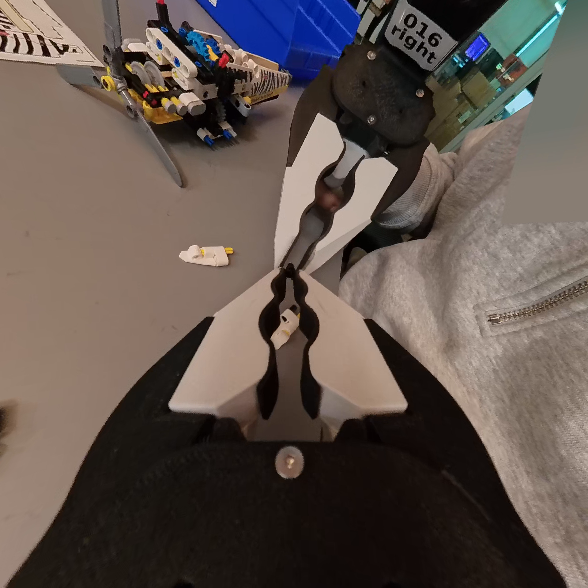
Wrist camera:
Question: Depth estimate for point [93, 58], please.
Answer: 20 centimeters

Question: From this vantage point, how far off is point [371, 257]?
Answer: 27 centimeters

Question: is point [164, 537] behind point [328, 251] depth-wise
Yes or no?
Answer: No

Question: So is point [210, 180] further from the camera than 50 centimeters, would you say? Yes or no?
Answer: No

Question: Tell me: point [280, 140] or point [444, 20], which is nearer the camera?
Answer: Point [444, 20]

